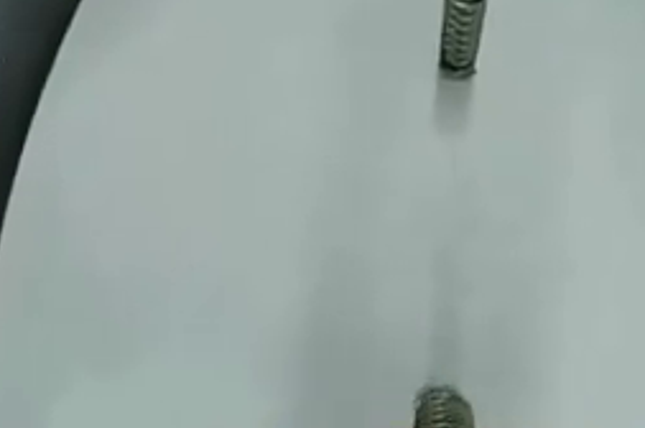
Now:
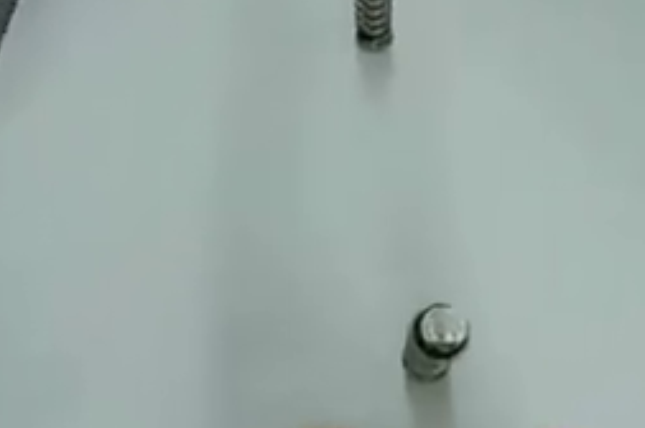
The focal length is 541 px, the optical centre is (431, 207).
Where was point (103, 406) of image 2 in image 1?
[136, 379]
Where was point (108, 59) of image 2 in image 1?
[190, 34]
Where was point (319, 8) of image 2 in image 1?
[411, 19]
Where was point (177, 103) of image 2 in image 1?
[251, 96]
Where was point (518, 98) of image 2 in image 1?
[593, 157]
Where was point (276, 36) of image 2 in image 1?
[362, 43]
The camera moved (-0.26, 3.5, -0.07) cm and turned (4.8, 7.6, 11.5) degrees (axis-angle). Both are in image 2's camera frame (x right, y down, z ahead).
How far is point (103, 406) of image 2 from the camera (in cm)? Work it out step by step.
Same point in image 1: (136, 379)
Lens distortion: too large to triangulate
Estimated depth: about 16.3 cm
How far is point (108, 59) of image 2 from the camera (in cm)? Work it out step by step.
Same point in image 1: (190, 34)
Lens distortion: too large to triangulate
Estimated depth: about 22.2 cm
